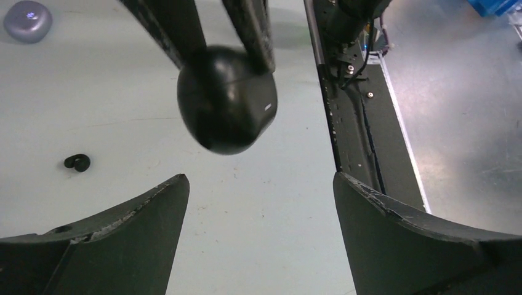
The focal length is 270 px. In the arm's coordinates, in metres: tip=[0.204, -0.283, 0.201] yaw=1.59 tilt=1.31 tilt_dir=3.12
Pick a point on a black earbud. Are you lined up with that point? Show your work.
Black earbud: pixel (79, 161)
Spot straight below the gripper: (236, 229)
Offset right in the image ≈ -0.191 m
Offset up in the image ≈ 0.071 m
Image right, in the arm's axes = (cos(yaw), sin(yaw)) = (cos(1.59), sin(1.59)) = (-0.019, 1.000)
Image up, in the arm's axes = (-sin(yaw), cos(yaw)) = (-1.000, -0.019)
Move = offset right × image right + offset up × image up = -0.191 × (-0.019, 1.000) + 0.071 × (-1.000, -0.019) = (-0.067, -0.192) m
Goal = tip + move = (0.204, -0.283) + (-0.067, -0.192) = (0.137, -0.475) m
Distance to move = √((-0.067)² + (-0.192)²) = 0.203 m
Lined up (within 0.02 m)? 0.203 ≥ 0.02, so no
